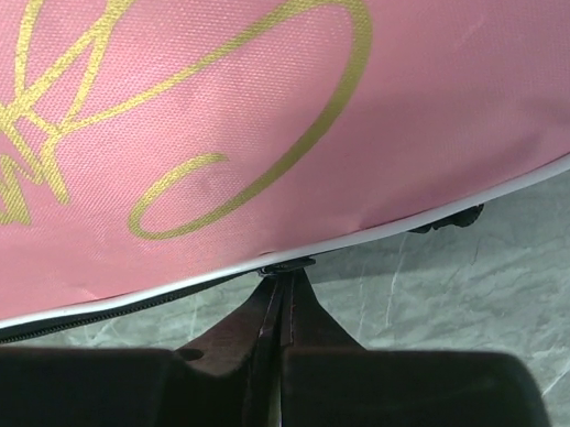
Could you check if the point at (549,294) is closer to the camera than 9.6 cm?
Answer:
No
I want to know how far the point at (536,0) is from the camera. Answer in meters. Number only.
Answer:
0.070
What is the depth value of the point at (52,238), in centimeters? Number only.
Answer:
10.5
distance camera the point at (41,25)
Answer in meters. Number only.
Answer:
0.075
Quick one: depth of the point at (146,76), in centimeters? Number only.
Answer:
8.0
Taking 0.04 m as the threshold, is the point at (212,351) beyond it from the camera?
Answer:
Yes
